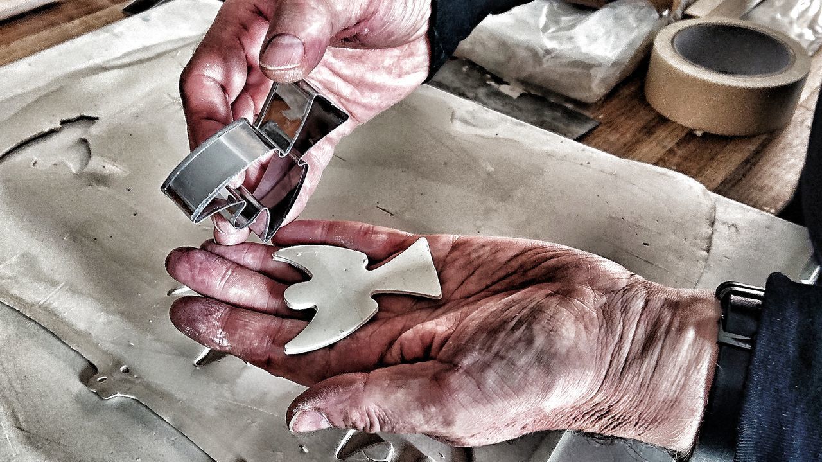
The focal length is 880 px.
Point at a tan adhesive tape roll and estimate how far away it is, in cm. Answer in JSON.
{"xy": [725, 76], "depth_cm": 61.9}
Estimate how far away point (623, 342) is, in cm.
41.0
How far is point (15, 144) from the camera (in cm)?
57.3
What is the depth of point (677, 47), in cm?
66.0
